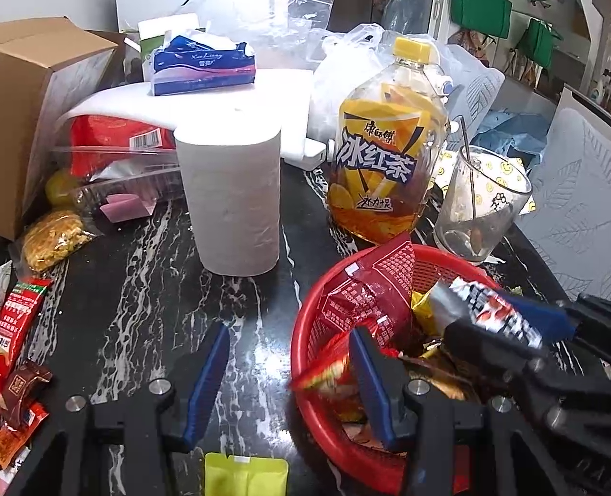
Am I right that point (139, 407) is closer to the camera than point (467, 162), or not? Answer yes or no.
Answer: yes
Estimate depth: point (509, 346). Reply in plain English.
Answer: Around 9.3 centimetres.
Okay, point (262, 183) versus point (38, 196): which one's closer to the camera? Reply in plain English.
Answer: Point (262, 183), by the look of it.
